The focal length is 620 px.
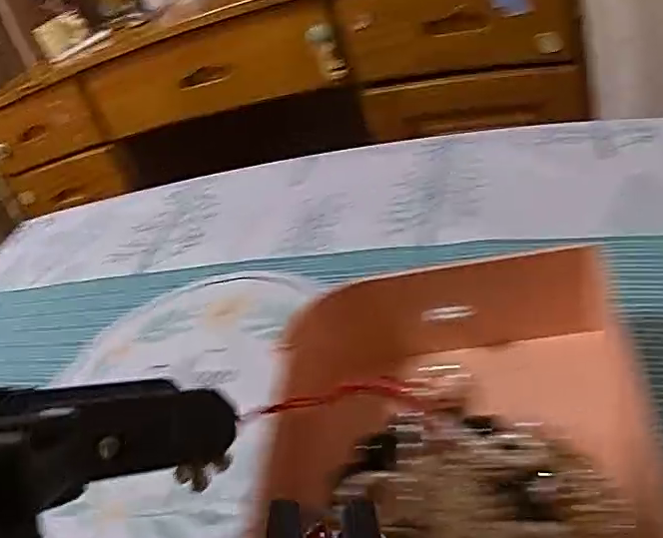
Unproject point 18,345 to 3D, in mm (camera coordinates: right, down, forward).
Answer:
(-229, 50, 404)

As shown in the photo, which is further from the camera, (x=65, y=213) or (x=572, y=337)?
(x=65, y=213)

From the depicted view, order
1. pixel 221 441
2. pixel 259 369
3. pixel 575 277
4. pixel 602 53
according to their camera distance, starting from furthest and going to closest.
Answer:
pixel 602 53
pixel 259 369
pixel 575 277
pixel 221 441

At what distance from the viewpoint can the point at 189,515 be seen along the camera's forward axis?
24.2 cm

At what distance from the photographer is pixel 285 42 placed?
0.89 m

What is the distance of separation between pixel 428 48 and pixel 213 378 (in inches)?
27.08

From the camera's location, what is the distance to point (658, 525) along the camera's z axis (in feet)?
0.50

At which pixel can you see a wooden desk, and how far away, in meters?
(317,58), 0.900 meters

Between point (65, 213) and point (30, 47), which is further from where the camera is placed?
point (30, 47)

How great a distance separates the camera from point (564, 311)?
9.82 inches

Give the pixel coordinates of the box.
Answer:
(636, 427)

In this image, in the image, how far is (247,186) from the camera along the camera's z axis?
47.9 centimetres

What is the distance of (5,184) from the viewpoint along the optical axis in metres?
1.21

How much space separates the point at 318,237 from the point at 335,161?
10.1 cm

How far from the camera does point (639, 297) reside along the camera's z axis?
26.5 centimetres

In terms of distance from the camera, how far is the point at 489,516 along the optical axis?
172 mm

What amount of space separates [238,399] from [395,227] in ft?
0.48

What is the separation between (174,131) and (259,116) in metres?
0.17

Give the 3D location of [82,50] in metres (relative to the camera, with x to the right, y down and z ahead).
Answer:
(-0.481, -0.444, 1.083)
